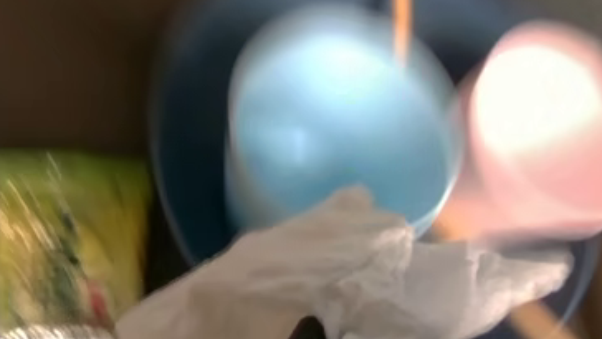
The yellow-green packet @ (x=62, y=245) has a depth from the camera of 21 cm.
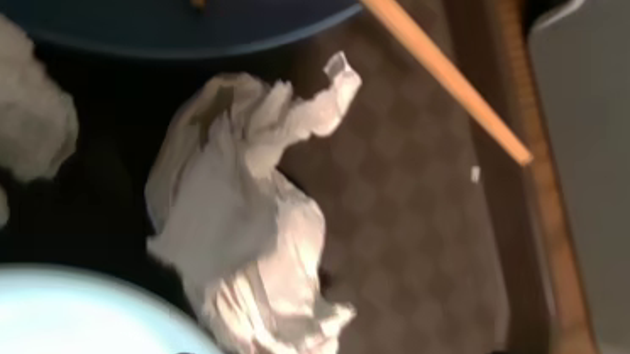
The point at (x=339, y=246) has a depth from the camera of 20 cm.
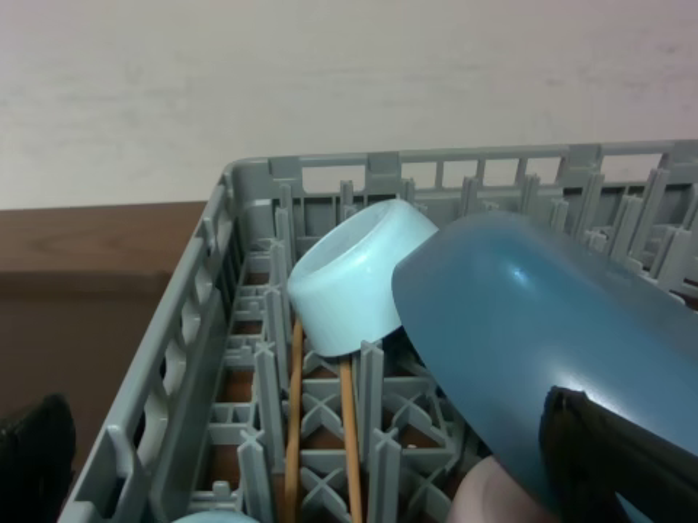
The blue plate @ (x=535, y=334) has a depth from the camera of 15 cm.
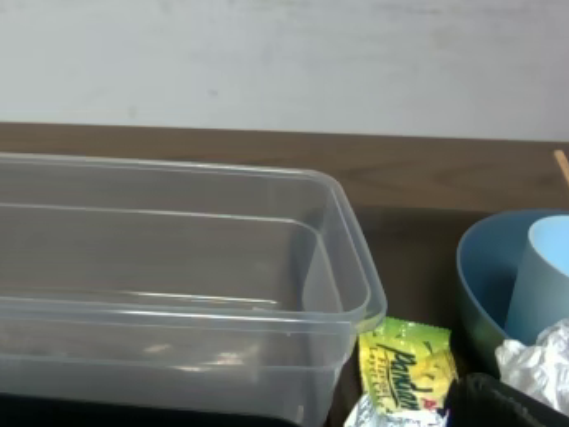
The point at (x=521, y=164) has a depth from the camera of 63 cm.
